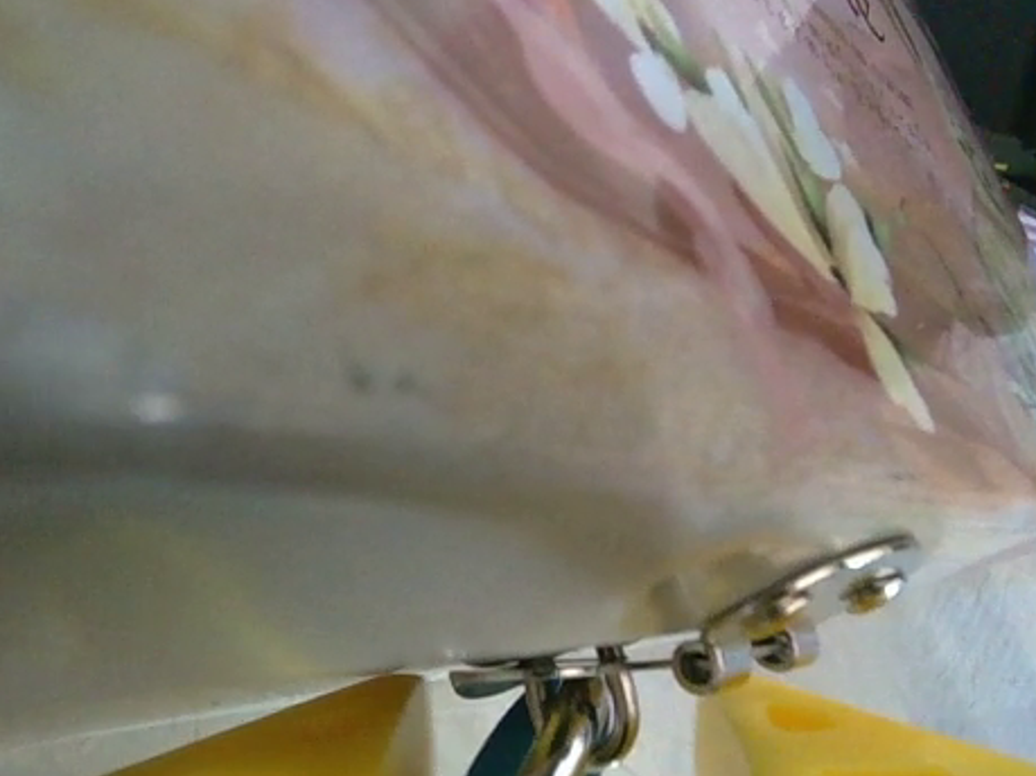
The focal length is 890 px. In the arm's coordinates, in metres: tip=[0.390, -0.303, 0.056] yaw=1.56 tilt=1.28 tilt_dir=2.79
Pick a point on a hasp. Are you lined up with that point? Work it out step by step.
Hasp: at (795, 594)
Where the gripper would land if lowered straight down: (563, 717)
Gap right in the picture: about 0.001 m
Gap up in the picture: about 0.006 m
Picture right, in the arm's axes = (cos(yaw), sin(yaw)) = (cos(1.56), sin(1.56)) = (0.011, 1.000)
Picture up, in the arm's axes = (-sin(yaw), cos(yaw)) = (-1.000, 0.011)
Move = gap right * picture right + gap up * picture up = 0.001 * (0.011, 1.000) + 0.006 * (-1.000, 0.011) = (-0.006, 0.001) m
New position = tip + move = (0.390, -0.303) + (-0.006, 0.001) = (0.384, -0.302) m
Distance to move = sqrt((-0.006)^2 + 0.001^2) = 0.006 m
Lined up (within 0.02 m)? 0.006 < 0.02, so yes
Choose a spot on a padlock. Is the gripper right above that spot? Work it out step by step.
Padlock: at (569, 752)
Where the gripper would land if lowered straight down: (563, 717)
Gap right in the picture: about -0.004 m
Gap up in the picture: about -0.005 m
Picture right, in the arm's axes = (cos(yaw), sin(yaw)) = (cos(1.56), sin(1.56)) = (0.011, 1.000)
Picture up, in the arm's axes = (-sin(yaw), cos(yaw)) = (-1.000, 0.011)
Move = gap right * picture right + gap up * picture up = -0.004 * (0.011, 1.000) + (-0.005) * (-1.000, 0.011) = (0.005, -0.004) m
New position = tip + move = (0.390, -0.303) + (0.005, -0.004) = (0.395, -0.307) m
Distance to move = sqrt(0.005^2 + (-0.004)^2) = 0.006 m
Lined up (within 0.02 m)? 0.006 < 0.02, so yes
